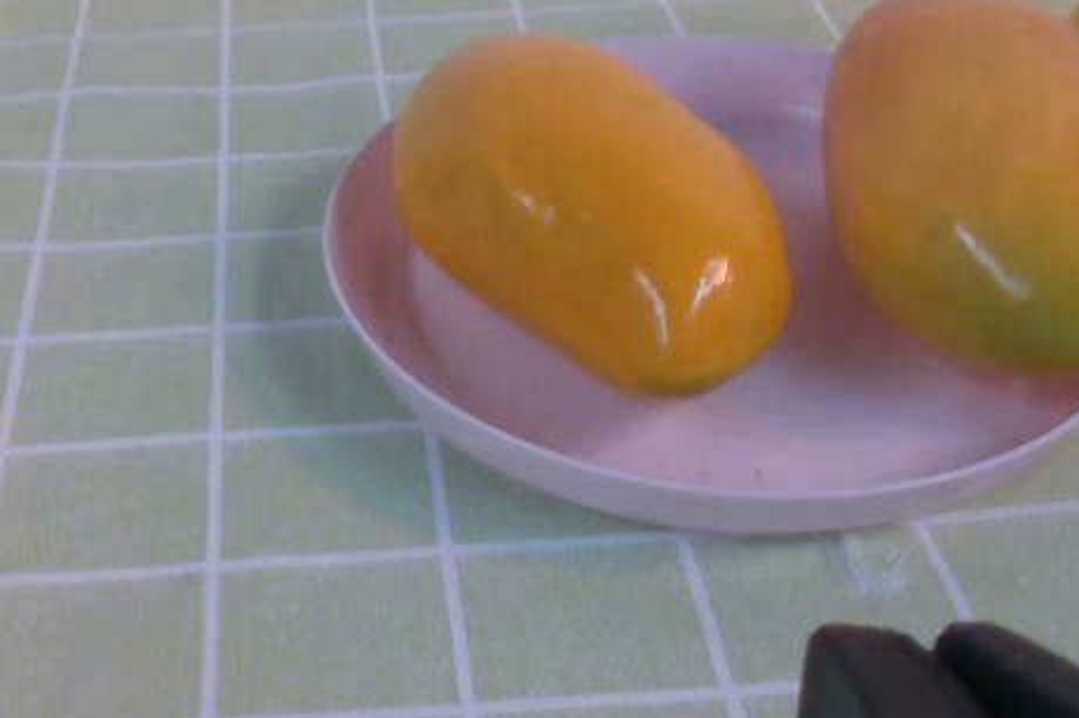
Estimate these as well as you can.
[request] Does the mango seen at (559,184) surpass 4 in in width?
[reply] No
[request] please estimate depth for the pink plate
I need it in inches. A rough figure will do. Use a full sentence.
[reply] The photo places the pink plate at a depth of 12 in.
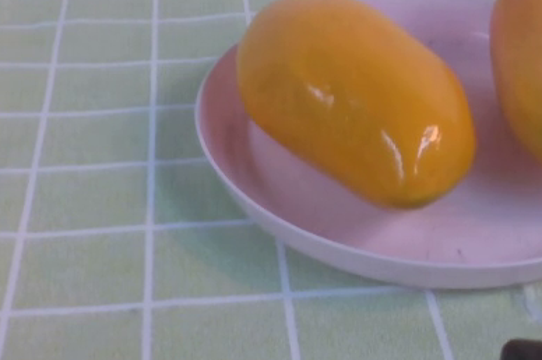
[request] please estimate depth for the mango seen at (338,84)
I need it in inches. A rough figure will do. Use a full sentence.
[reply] The photo places the mango seen at (338,84) at a depth of 12 in.
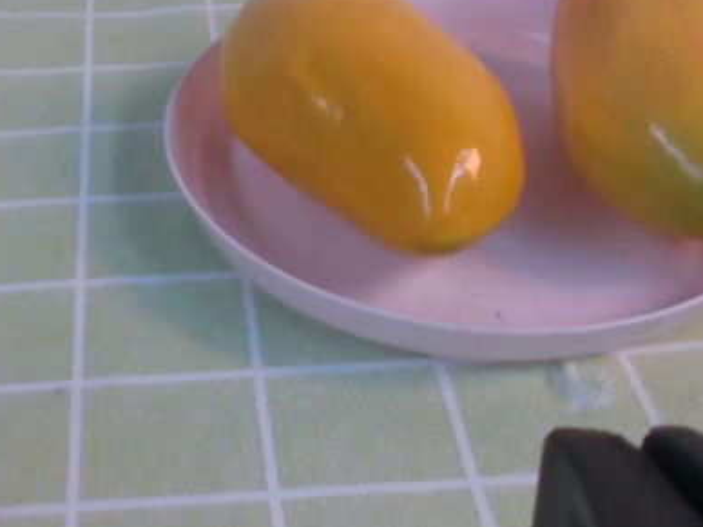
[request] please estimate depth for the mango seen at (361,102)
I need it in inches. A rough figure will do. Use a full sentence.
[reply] The photo places the mango seen at (361,102) at a depth of 12 in.
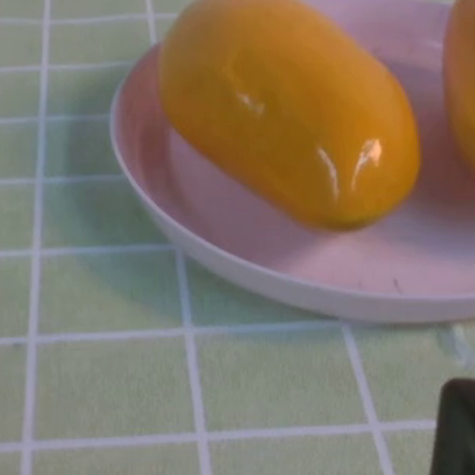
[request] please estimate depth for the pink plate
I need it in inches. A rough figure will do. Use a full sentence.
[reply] The photo places the pink plate at a depth of 12 in.
